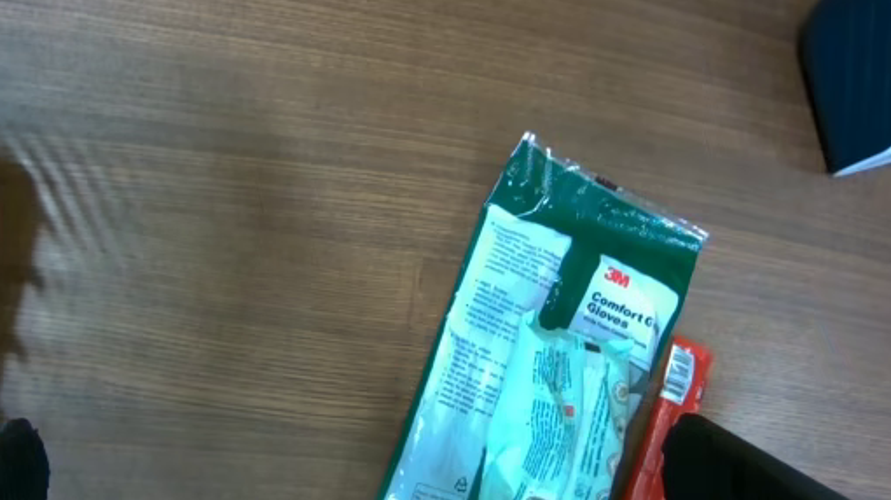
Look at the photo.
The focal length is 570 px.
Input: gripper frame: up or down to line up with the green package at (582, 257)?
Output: Down.
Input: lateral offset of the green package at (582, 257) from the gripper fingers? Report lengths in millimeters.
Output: 123mm right.
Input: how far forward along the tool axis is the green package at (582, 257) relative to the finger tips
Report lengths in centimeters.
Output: 22.0cm.
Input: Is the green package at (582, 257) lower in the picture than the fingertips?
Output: No.
